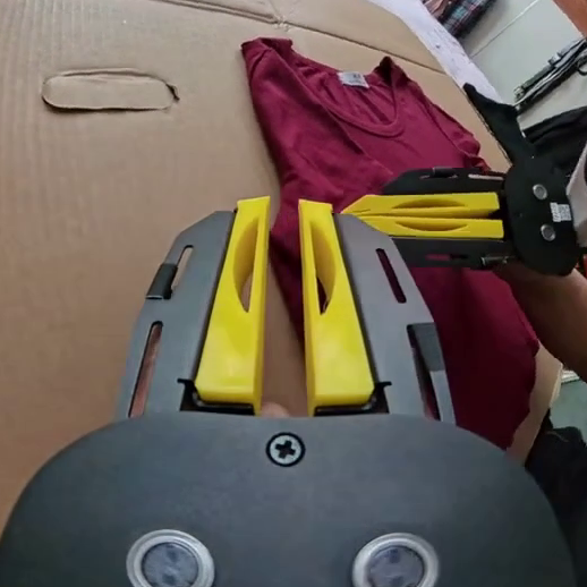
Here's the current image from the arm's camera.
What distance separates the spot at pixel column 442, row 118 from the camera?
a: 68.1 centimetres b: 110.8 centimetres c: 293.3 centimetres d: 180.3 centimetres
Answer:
a: 68.1 centimetres
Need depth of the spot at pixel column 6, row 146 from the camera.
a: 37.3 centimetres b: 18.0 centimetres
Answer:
b: 18.0 centimetres
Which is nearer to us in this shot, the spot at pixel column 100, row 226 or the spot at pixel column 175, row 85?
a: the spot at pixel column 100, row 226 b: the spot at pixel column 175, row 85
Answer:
a: the spot at pixel column 100, row 226
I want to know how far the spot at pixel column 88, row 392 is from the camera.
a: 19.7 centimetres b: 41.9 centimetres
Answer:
a: 19.7 centimetres
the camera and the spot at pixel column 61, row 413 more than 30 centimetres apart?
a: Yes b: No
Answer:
b: No
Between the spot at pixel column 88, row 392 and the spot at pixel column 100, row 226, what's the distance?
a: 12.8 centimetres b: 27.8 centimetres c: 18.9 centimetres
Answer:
a: 12.8 centimetres
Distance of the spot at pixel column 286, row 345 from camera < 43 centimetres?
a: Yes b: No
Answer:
a: Yes
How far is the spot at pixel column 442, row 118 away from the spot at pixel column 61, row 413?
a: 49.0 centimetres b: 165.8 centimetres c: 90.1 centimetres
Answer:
c: 90.1 centimetres
